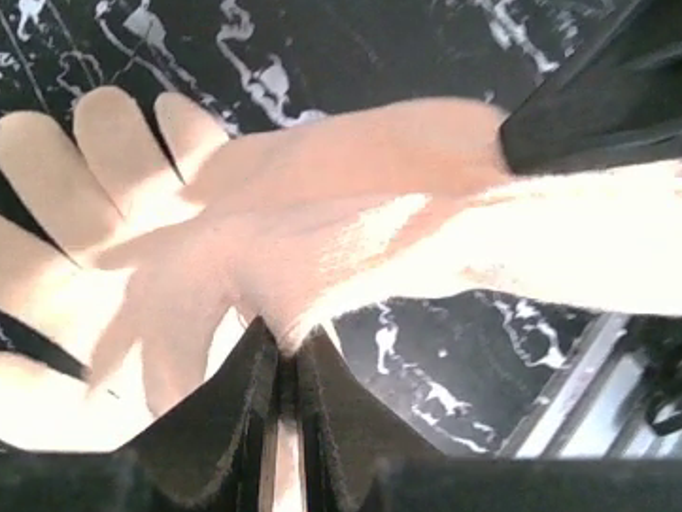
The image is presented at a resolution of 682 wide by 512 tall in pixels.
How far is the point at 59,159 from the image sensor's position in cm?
28.8

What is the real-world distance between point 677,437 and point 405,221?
1.055ft

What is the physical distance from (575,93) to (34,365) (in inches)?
8.35

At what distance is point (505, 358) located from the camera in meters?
0.367

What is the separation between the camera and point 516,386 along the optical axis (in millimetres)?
367

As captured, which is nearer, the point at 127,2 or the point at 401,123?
the point at 401,123

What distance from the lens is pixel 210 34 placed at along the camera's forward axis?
1.084 feet

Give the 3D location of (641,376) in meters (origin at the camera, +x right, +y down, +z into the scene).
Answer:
(0.158, 0.064, 0.402)

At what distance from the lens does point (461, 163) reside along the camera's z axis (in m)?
0.162

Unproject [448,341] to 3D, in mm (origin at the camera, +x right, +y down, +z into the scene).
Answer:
(50, 40, 355)

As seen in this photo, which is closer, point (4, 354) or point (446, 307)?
point (4, 354)

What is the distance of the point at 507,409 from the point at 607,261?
0.224m

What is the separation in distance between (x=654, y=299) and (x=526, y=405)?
8.74 inches

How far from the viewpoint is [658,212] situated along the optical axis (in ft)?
0.502

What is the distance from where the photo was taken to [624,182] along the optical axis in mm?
156

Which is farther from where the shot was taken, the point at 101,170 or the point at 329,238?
the point at 101,170

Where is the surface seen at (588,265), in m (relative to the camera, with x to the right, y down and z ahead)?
(0.049, 0.002, 0.150)

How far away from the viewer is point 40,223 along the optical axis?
28.0 cm

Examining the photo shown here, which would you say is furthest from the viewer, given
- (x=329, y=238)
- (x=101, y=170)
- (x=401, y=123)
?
(x=101, y=170)

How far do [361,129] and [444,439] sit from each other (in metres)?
0.206

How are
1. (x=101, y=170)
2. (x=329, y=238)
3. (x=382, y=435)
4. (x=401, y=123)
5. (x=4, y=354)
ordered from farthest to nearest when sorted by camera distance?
(x=101, y=170) → (x=4, y=354) → (x=401, y=123) → (x=329, y=238) → (x=382, y=435)

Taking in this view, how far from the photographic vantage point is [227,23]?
0.336 m
